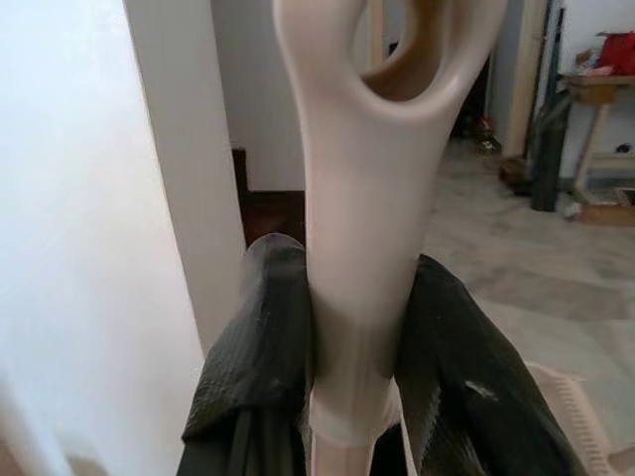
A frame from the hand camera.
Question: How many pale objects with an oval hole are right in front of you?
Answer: Just one

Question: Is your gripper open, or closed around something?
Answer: Closed around something

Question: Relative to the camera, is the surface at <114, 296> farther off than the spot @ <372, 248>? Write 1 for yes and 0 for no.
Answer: 1

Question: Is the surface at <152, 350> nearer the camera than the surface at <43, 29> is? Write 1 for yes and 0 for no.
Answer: 0

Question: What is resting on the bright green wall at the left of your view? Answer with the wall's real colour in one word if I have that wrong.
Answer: White

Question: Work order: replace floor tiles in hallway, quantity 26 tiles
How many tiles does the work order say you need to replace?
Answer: The work order calls for 26 tiles to be replaced.

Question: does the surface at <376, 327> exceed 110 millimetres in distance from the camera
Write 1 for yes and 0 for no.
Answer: 0

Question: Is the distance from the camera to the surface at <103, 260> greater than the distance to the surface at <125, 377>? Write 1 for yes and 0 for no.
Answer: 0

